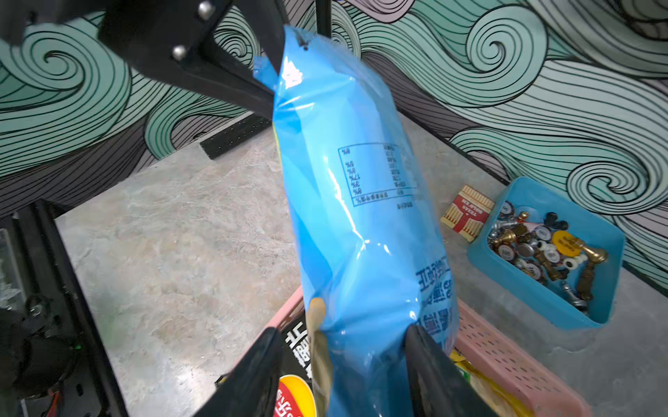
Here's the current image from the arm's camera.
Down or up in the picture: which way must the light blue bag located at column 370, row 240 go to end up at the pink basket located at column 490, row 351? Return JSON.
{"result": "down"}

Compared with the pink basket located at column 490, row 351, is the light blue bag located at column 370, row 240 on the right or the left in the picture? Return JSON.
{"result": "left"}

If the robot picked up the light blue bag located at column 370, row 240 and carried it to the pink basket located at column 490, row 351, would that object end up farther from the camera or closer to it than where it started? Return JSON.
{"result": "farther"}

